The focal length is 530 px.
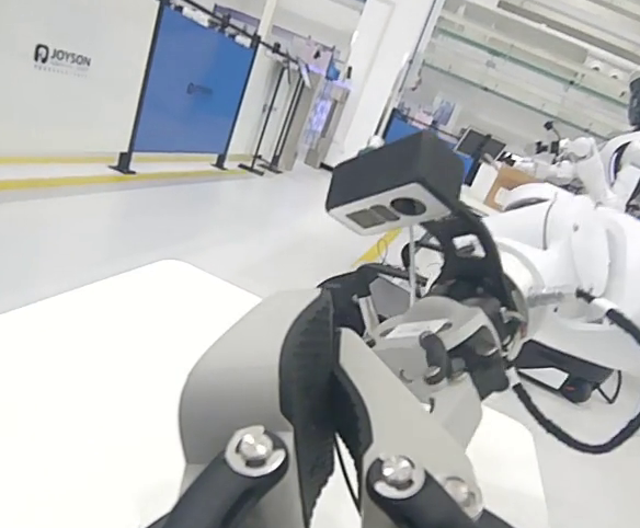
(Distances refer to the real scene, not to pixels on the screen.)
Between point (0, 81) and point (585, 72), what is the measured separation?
14.812ft

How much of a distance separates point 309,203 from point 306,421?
4.524 meters

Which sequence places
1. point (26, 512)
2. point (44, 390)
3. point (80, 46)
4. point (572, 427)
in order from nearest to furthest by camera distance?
point (26, 512) < point (44, 390) < point (572, 427) < point (80, 46)

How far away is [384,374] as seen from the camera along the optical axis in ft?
0.379

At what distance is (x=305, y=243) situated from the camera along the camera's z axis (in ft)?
11.192

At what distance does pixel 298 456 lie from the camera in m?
0.103

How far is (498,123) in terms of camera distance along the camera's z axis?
5.084 metres

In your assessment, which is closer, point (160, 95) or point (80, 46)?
point (80, 46)

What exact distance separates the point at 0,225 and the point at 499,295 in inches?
90.91

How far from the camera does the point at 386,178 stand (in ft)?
0.853

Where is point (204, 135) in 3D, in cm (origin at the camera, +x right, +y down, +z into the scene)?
(-89.9, -99.6, 423.5)

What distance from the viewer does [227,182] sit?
4319mm

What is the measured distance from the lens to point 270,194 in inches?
173.11

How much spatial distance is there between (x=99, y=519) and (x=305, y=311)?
310 millimetres

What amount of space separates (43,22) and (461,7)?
4.015m

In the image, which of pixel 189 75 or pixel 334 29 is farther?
pixel 334 29

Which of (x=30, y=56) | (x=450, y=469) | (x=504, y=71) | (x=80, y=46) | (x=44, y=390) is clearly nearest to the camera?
(x=450, y=469)

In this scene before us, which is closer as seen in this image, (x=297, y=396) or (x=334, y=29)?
(x=297, y=396)

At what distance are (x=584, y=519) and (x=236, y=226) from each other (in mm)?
2415

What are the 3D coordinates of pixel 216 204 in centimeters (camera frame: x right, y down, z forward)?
(-68.8, -39.4, 358.5)

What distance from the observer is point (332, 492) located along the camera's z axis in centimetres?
44.4

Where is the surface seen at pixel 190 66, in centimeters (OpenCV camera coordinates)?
(-88.8, -134.5, 375.4)

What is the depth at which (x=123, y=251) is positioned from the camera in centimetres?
231.7
